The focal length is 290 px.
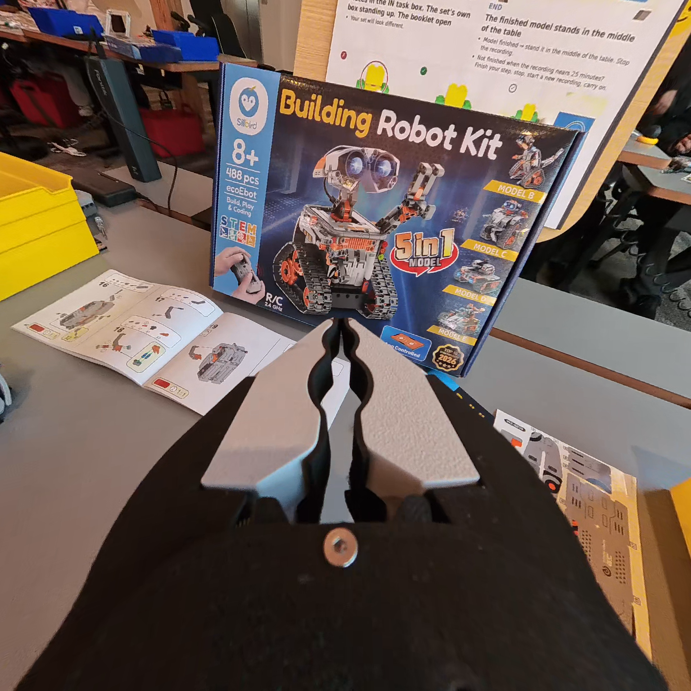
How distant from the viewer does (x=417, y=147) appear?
0.811ft

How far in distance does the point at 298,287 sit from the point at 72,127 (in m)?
3.932

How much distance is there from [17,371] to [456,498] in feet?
1.357

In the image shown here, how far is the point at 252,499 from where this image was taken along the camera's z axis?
6.2 cm

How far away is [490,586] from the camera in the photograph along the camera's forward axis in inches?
1.79

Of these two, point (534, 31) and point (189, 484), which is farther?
point (534, 31)

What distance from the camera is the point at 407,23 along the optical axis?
27.6cm

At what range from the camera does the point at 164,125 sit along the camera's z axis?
2380mm

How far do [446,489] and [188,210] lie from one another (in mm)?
635

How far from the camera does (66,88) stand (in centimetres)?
260.4

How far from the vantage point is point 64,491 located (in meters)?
0.223

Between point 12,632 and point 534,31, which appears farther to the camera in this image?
point 534,31

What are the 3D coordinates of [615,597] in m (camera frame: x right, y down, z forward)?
(0.199, 0.185, 0.213)

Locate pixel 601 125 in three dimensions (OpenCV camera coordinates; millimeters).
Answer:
(231, -199, 262)

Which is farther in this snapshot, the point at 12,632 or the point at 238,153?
the point at 238,153

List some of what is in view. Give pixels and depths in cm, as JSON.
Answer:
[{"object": "grey table", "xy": [94, 448], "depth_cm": 24.6}, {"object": "printed poster board", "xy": [486, 49], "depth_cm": 26.6}, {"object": "sticker sheet", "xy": [583, 506], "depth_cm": 25.3}, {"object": "upright blue kit box", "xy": [373, 209], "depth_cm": 27.4}, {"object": "open instruction booklet", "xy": [149, 333], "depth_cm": 31.0}, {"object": "yellow bin", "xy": [34, 224], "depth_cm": 33.8}]

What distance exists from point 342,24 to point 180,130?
3.014 meters

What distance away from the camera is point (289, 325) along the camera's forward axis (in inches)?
14.46
